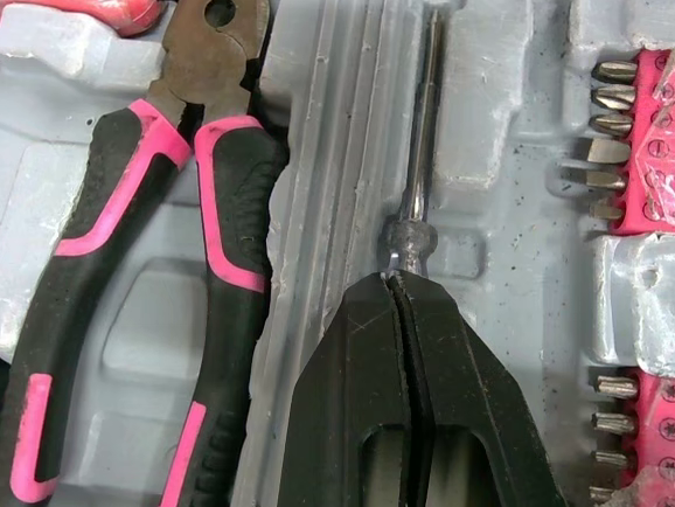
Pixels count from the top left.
Depth-wise, which is further back, point (481, 433) or point (617, 12)?
=> point (617, 12)
i need the depth for point (570, 229)
(in inches)
=> 4.3
Give the depth of point (90, 209) relative to the camera. (in inches)
=> 4.3
What distance is there between point (508, 215) and point (90, 209) (inches)?
=> 4.0
Is point (465, 103) less than 2.4 inches from the camera?
=> Nope
Please tell me the depth of point (508, 215) as seen from the camera. (in inches)
=> 4.4
